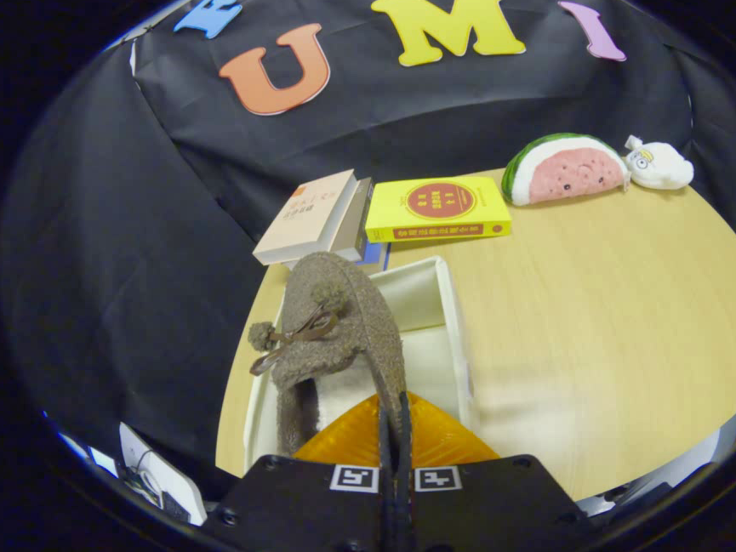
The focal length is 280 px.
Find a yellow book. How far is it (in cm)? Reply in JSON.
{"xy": [449, 207], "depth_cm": 49.9}
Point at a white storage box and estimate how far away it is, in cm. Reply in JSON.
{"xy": [415, 286], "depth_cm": 28.3}
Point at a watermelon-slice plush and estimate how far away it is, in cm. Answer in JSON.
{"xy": [566, 167], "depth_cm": 43.7}
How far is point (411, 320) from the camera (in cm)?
34.3
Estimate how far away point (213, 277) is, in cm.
74.7
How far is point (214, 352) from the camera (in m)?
0.708
